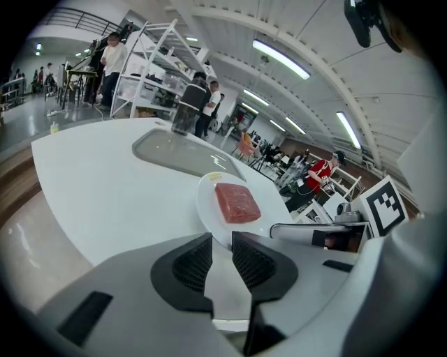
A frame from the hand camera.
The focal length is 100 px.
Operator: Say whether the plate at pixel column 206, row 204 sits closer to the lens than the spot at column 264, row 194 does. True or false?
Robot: True.
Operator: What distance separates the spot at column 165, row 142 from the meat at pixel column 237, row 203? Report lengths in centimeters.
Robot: It's about 32.0 centimeters.
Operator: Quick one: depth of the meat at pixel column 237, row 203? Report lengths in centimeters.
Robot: 14.1 centimeters from the camera.
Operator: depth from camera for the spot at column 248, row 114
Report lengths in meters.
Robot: Estimated at 4.587 meters.
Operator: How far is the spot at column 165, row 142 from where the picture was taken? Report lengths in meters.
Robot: Roughly 0.323 meters from the viewpoint.
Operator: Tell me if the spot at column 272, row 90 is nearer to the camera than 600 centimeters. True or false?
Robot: True.
